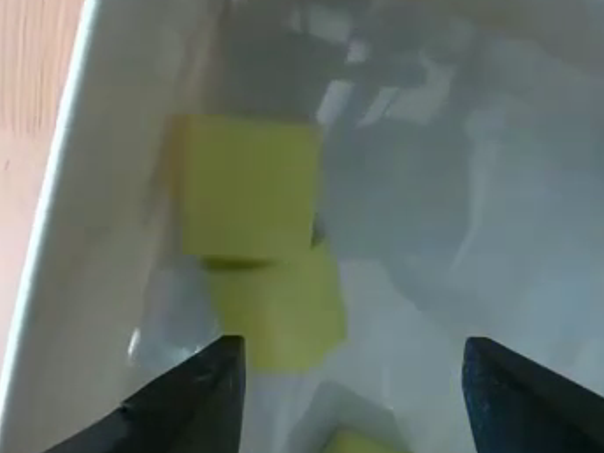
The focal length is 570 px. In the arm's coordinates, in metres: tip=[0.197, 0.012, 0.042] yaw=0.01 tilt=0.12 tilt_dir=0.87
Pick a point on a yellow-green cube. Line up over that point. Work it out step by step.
Yellow-green cube: pixel (280, 299)
Spot straight below the gripper: (341, 305)
Error right in the picture ≈ -0.015 m
Error up in the picture ≈ 0.004 m
Picture right, in the arm's axes = (cos(yaw), sin(yaw)) = (cos(0.01), sin(0.01)) = (1.000, 0.010)
Picture up, in the arm's axes = (-sin(yaw), cos(yaw)) = (-0.010, 1.000)
Move = error right * picture right + error up * picture up = -0.015 * (1.000, 0.010) + 0.004 * (-0.010, 1.000) = (-0.015, 0.004) m
Target = tip + move = (0.197, 0.012) + (-0.015, 0.004) = (0.182, 0.016) m
Length of the move = sqrt((-0.015)^2 + 0.004^2) = 0.016 m
Already lined up (within 0.02 m)? 0.016 < 0.02, so yes
